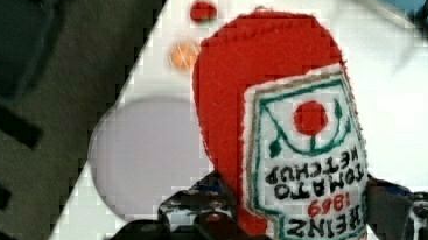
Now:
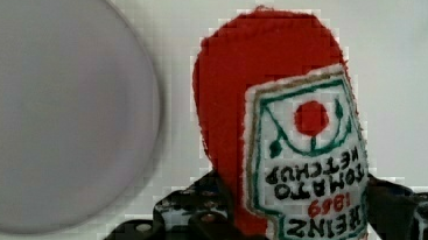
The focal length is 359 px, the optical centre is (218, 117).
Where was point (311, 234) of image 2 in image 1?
moved
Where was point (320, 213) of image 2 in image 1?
moved
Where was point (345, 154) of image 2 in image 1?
moved
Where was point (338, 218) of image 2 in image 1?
moved
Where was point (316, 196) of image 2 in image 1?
moved
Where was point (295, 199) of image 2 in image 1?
moved
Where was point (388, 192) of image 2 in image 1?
on the gripper
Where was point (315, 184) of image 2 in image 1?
moved
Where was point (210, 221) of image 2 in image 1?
on the gripper
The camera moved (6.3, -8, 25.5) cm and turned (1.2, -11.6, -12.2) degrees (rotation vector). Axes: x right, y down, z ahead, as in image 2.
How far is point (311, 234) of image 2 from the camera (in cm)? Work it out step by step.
In image 1: it moved, so can't triangulate
Depth ≈ 13.1 cm
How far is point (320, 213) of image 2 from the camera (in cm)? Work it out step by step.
In image 1: it moved, so can't triangulate
Depth ≈ 13.1 cm
